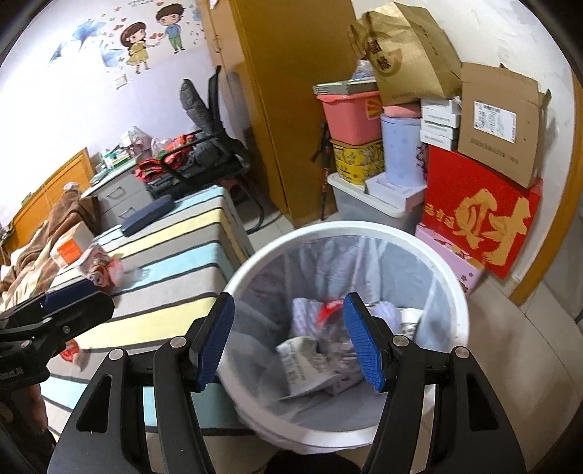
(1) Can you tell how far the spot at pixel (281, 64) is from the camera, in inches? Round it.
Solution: approx. 26 inches
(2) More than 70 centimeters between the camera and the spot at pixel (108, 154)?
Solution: yes
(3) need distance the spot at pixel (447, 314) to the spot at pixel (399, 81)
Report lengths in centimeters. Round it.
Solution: approx. 62 centimeters
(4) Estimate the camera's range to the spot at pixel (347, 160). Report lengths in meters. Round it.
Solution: approx. 0.83 meters
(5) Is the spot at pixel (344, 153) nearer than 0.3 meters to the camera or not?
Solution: no
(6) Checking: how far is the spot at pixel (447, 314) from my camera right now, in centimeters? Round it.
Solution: approx. 16 centimeters
